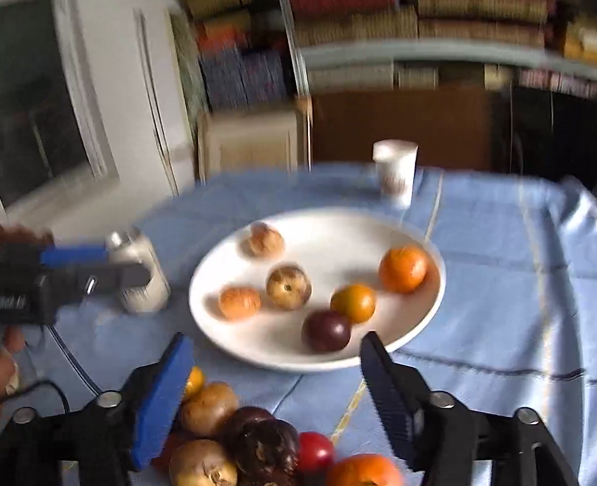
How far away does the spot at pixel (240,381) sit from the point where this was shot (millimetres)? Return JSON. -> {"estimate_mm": 249}
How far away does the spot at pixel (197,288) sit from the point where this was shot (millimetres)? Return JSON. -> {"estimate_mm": 317}
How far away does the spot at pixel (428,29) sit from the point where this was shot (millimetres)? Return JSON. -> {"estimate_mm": 967}
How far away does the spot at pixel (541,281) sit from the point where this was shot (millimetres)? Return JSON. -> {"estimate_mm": 288}
